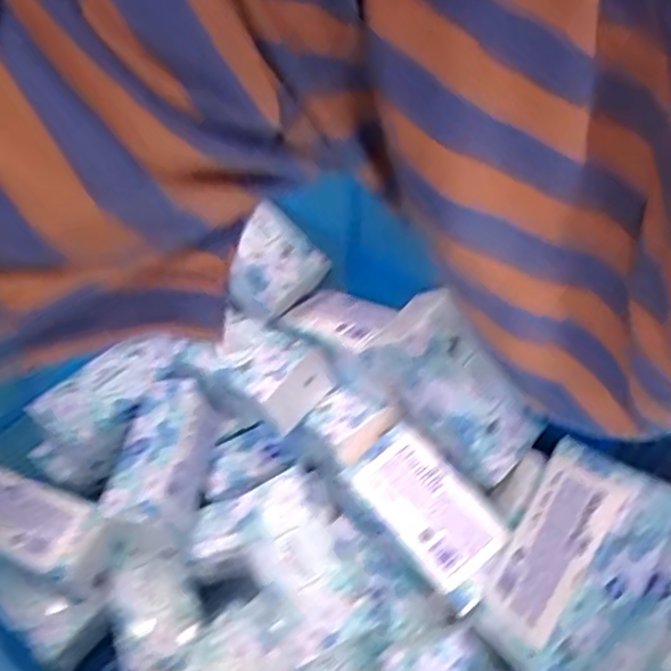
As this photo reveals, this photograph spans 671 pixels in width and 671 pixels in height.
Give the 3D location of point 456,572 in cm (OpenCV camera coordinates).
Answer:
(10.9, 21.5, 61.2)

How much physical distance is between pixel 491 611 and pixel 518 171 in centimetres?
48.8

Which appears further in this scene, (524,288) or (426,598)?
(426,598)

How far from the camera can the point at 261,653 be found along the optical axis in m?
0.607

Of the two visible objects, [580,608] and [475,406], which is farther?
[475,406]

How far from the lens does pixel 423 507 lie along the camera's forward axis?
2.121ft

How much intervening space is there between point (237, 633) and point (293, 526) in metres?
0.118

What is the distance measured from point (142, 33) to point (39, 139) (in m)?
0.030

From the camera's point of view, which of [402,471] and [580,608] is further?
[402,471]

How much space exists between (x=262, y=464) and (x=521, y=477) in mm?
311

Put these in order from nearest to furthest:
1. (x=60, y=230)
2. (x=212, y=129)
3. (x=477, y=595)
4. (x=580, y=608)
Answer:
(x=60, y=230) < (x=212, y=129) < (x=580, y=608) < (x=477, y=595)

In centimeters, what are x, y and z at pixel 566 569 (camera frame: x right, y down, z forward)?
(18.0, 18.2, 53.1)

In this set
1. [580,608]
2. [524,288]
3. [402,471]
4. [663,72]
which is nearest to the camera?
[663,72]

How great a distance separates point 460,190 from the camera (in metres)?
0.192

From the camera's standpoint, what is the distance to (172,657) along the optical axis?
2.228 ft

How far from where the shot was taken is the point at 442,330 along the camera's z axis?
0.637m

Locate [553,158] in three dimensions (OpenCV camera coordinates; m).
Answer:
(0.060, -0.048, 0.193)

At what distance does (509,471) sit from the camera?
0.665m

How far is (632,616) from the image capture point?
21.35 inches

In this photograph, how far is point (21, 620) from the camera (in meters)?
0.689

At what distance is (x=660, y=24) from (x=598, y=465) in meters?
0.431

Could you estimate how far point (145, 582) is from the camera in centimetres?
73.3

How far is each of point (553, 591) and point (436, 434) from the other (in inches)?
7.36
